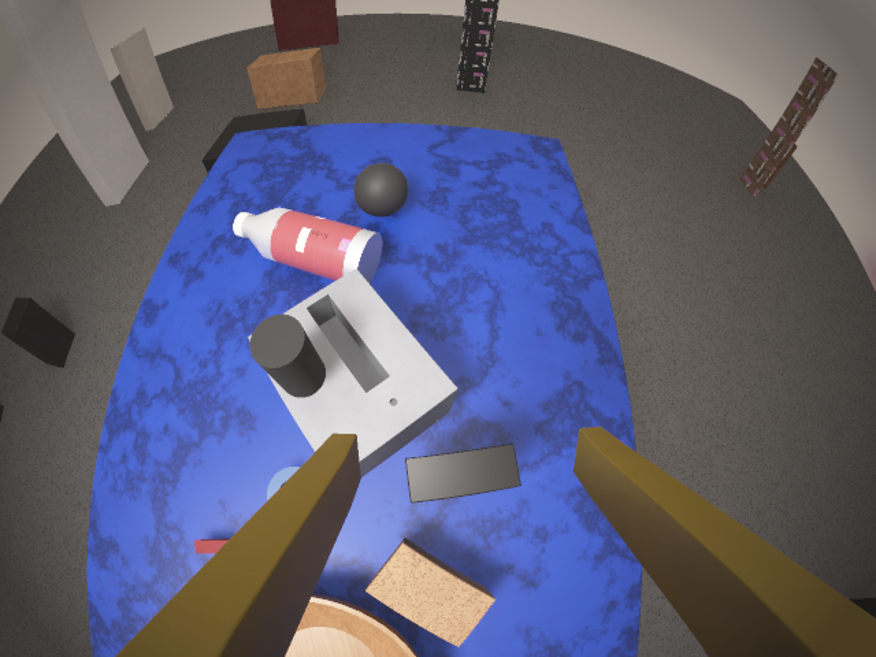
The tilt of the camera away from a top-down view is 28°.
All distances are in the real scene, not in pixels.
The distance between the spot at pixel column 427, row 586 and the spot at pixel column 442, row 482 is 9.4 centimeters.
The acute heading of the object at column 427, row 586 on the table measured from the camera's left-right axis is 35°.
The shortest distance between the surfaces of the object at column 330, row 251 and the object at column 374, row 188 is 3.9 centimeters.
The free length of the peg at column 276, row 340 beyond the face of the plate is 6.1 centimeters.
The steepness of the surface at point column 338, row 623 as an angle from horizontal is 27°.
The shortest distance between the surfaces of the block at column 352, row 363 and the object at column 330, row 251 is 1.2 centimeters.
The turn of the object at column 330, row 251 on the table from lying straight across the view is 20°.
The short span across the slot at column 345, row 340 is 2.2 centimeters.
